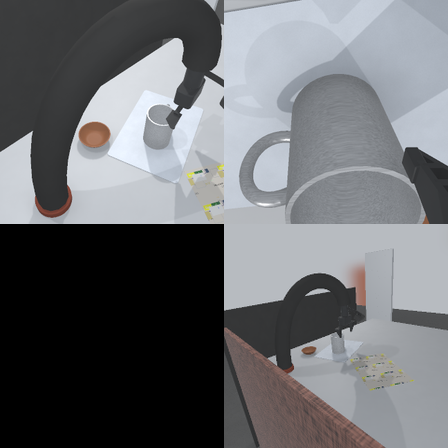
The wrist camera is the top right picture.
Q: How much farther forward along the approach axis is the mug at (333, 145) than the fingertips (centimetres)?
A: 1.6 centimetres
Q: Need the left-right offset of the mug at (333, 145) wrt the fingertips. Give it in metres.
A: 0.019 metres to the right
